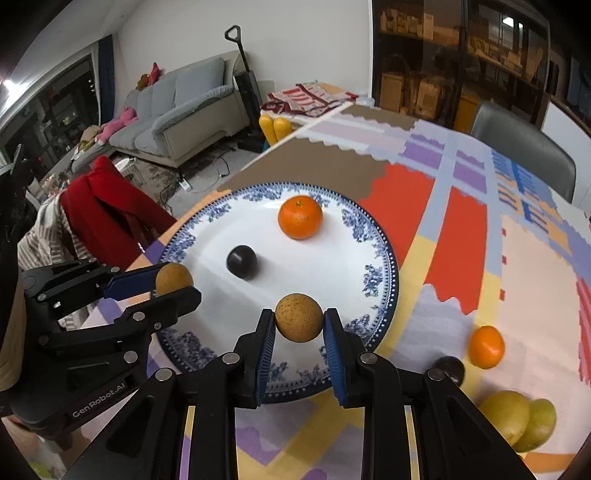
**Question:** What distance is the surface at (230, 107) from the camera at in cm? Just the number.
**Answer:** 155.9

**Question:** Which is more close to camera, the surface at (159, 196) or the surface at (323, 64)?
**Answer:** surface at (323, 64)

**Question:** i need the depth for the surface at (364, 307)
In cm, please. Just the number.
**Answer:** 16.2

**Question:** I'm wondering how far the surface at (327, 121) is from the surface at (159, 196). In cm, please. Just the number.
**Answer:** 170.7

